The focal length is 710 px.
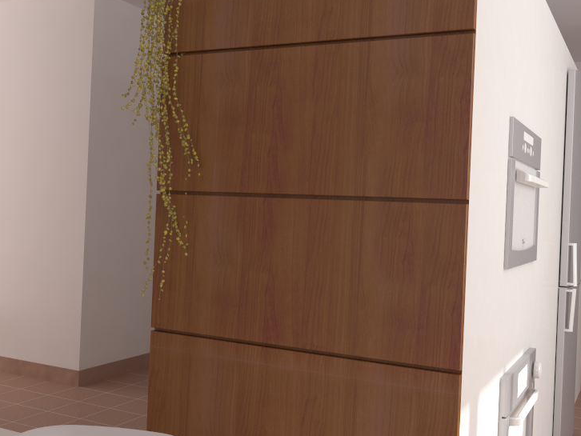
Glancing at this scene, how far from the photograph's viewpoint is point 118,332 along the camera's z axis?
187 inches

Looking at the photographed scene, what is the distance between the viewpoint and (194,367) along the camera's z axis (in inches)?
78.7

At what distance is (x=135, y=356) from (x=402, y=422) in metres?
3.51

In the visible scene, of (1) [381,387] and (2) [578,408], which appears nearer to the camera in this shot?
(1) [381,387]

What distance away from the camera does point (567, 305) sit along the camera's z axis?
3471 mm

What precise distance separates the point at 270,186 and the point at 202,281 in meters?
0.34

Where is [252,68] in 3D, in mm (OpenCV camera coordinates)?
(-103, -407, 1923)

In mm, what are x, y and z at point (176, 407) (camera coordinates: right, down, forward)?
(-325, 540, 2025)

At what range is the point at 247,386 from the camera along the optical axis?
1.92m

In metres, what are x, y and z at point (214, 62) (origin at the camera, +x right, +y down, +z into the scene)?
(-0.21, -0.43, 1.98)

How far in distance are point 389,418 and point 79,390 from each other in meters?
3.08

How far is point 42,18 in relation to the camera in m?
4.62

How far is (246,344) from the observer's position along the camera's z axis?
1926 mm

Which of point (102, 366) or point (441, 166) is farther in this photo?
point (102, 366)

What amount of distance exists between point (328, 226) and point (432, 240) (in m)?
0.27

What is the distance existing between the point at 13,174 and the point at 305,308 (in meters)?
3.48

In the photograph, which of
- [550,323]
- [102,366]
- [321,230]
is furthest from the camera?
[102,366]

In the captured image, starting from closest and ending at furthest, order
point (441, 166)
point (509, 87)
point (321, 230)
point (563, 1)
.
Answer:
point (441, 166), point (321, 230), point (509, 87), point (563, 1)

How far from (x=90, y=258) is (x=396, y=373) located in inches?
124

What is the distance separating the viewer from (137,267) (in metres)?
4.91

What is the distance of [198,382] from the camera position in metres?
1.99

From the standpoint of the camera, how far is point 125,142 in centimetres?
474

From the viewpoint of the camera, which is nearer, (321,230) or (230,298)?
(321,230)
